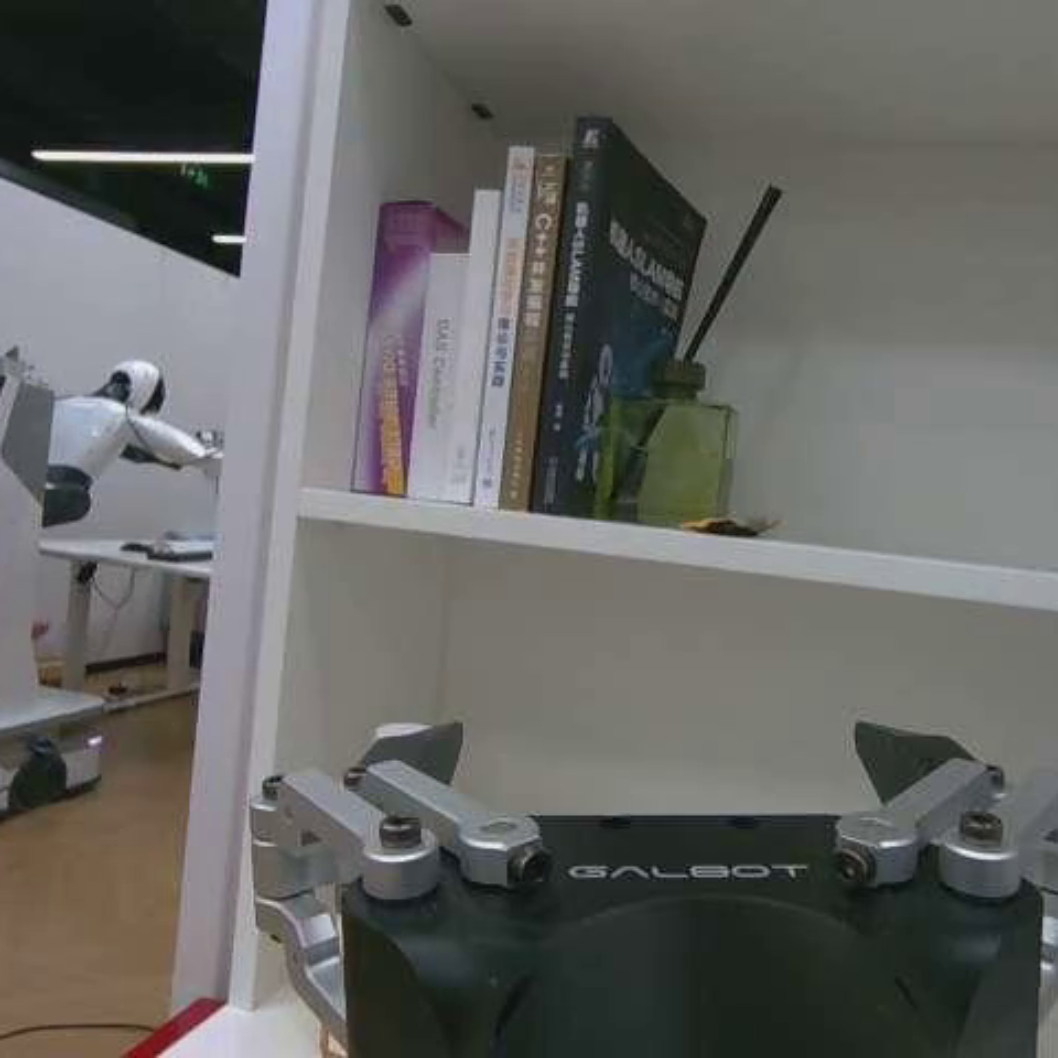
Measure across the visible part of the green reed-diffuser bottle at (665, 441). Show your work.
Actual span ~ 9.0 cm
Opposite edges: (605, 435), (732, 449)
Apparent span = sqrt((732 - 605)**2 + (449 - 435)**2) = 128 px
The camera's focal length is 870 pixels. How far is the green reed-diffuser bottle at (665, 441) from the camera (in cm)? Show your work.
Distance = focal length * actual span / apparent span = 870 * 9.0 / 128 = 61.2 cm
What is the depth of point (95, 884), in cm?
217.1
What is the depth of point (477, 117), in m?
0.721
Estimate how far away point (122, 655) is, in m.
4.098
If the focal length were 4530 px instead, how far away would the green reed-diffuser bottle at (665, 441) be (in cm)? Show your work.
Distance = focal length * actual span / apparent span = 4530 * 9.0 / 128 = 318.5 cm
